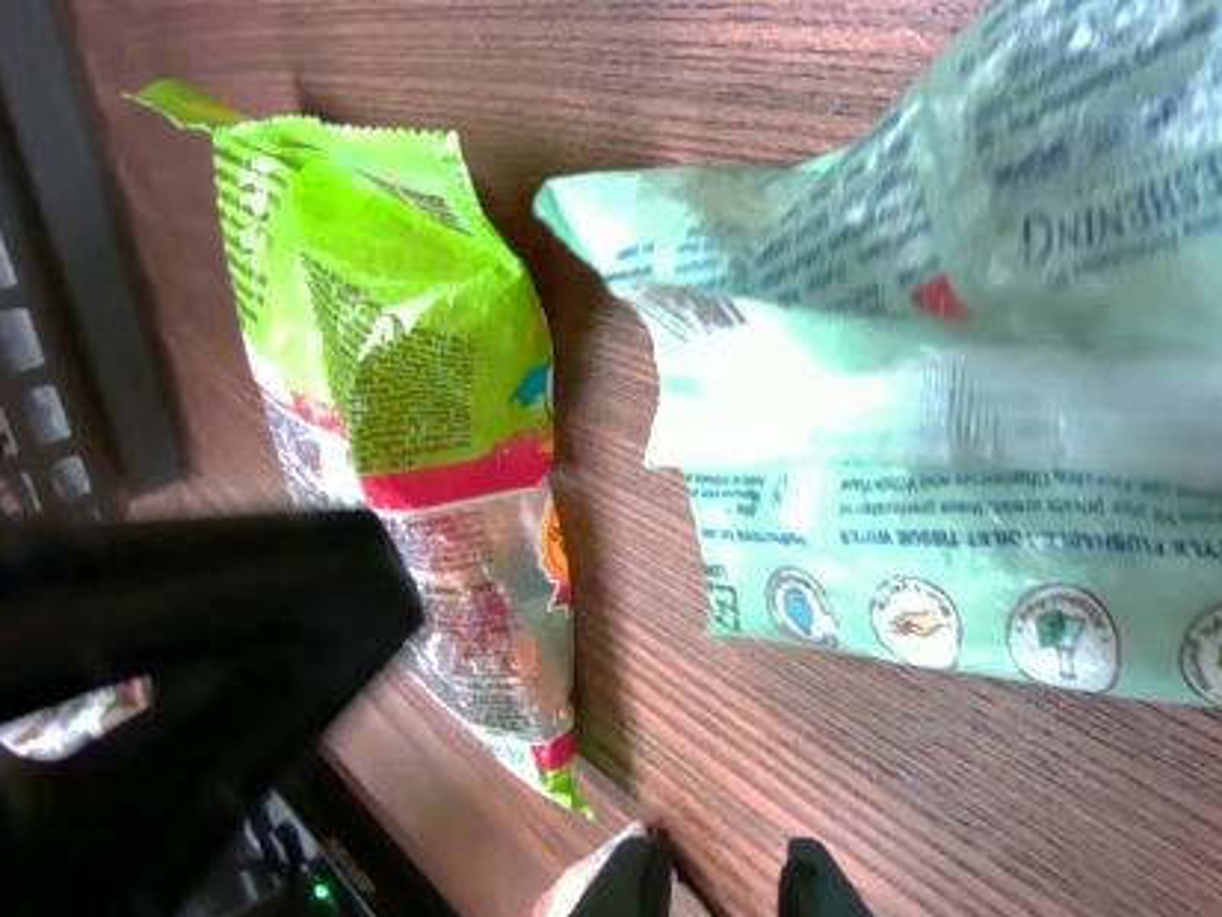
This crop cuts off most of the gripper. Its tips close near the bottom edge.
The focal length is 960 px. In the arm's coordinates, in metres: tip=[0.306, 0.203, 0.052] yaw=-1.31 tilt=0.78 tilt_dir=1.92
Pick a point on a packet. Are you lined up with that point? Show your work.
Packet: at (1119, 445)
Going straight down, the gripper lands at: (1047, 625)
Error right in the image: about 0.015 m
Error up in the image: about 0.041 m
Image right, in the arm's axes = (cos(yaw), sin(yaw)) = (cos(-1.31), sin(-1.31)) = (0.258, -0.966)
Image up, in the arm's axes = (-sin(yaw), cos(yaw)) = (0.966, 0.258)
Move = error right * image right + error up * image up = 0.015 * (0.258, -0.966) + 0.041 * (0.966, 0.258) = (0.043, -0.004) m
New position = tip + move = (0.306, 0.203) + (0.043, -0.004) = (0.349, 0.199) m
Length of the move = sqrt(0.043^2 + (-0.004)^2) = 0.043 m
Lined up (within 0.02 m)? 0.043 >= 0.02, so no
